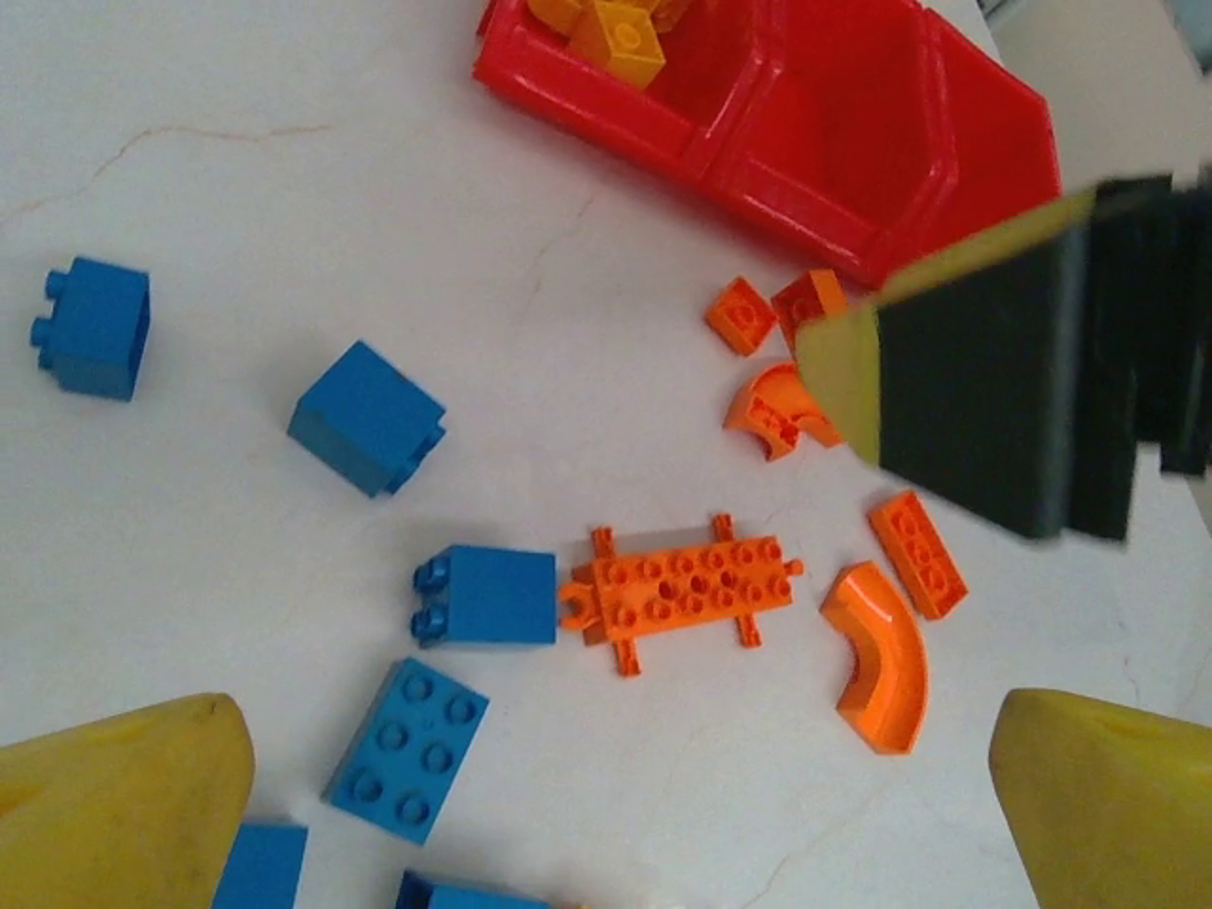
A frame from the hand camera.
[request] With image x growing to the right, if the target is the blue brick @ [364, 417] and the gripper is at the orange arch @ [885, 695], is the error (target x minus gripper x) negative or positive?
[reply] Negative.
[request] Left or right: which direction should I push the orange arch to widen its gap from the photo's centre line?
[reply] Right.
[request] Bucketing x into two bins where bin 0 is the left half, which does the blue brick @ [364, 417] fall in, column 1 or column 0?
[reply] Column 0.
